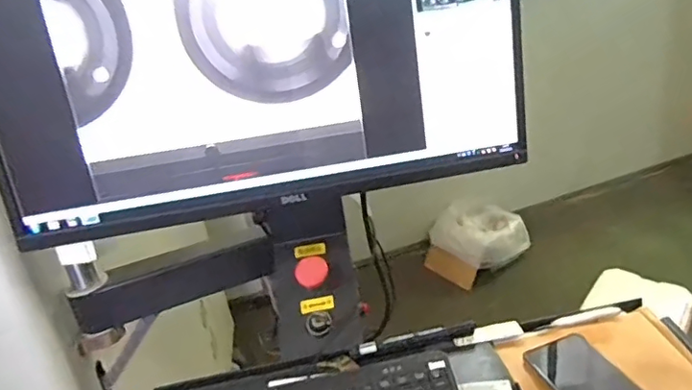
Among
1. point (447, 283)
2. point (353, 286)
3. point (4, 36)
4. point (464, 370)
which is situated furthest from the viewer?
point (447, 283)

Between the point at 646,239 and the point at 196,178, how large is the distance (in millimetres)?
2032

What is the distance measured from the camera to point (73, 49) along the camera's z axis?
0.548 metres

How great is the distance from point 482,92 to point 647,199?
189.2 centimetres

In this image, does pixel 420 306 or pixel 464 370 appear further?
pixel 420 306

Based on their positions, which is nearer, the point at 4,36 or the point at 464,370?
the point at 4,36

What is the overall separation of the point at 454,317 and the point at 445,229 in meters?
0.333

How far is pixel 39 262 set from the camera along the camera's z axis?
73.2 cm

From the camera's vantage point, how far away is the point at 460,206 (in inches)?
85.06

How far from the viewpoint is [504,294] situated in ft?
6.872

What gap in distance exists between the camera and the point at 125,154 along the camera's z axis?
1.927 ft

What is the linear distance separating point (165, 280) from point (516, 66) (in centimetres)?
56.2

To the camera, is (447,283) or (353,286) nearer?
(353,286)

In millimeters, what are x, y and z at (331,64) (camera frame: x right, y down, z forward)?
(-13, -138, 575)

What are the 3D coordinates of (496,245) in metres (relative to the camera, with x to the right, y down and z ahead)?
(0.568, 0.187, 2.003)

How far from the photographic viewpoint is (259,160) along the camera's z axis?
1.991 ft

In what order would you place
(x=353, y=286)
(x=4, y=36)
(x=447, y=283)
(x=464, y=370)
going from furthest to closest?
1. (x=447, y=283)
2. (x=353, y=286)
3. (x=464, y=370)
4. (x=4, y=36)

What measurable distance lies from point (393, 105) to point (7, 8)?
0.370 meters

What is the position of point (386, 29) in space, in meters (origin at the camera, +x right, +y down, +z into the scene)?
(0.044, -0.175, 0.563)

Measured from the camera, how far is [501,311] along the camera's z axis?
208.2 centimetres

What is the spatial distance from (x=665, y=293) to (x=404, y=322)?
0.936 metres

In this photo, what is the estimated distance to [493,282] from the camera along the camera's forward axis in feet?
6.911

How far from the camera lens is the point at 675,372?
0.545 metres
